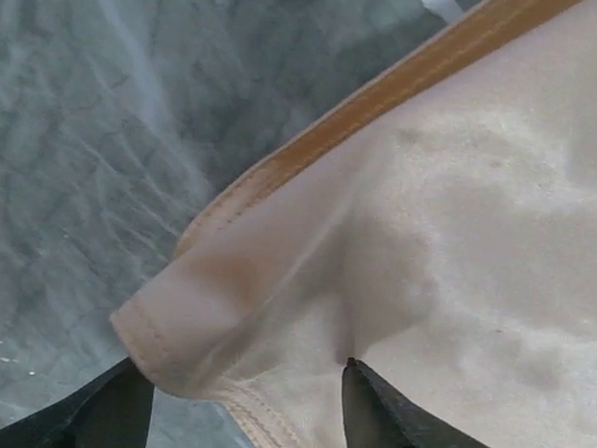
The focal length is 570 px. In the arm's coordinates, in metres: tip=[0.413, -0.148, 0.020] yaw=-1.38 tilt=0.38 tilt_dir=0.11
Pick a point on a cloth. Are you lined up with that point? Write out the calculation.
Cloth: at (545, 244)
Where the gripper would land: (245, 367)
Gap right in the picture: about 0.074 m
Gap up in the picture: about 0.034 m
Picture right, in the arm's axes = (cos(yaw), sin(yaw)) = (cos(-1.38), sin(-1.38)) = (0.190, -0.982)
Picture up, in the arm's axes = (-sin(yaw), cos(yaw)) = (0.982, 0.190)
Move = gap right * picture right + gap up * picture up = 0.074 * (0.190, -0.982) + 0.034 * (0.982, 0.190) = (0.047, -0.066) m
Goal = tip + move = (0.413, -0.148) + (0.047, -0.066) = (0.460, -0.214) m
Length of the move = sqrt(0.047^2 + (-0.066)^2) = 0.081 m
Lined up (within 0.02 m)? 0.081 >= 0.02, so no
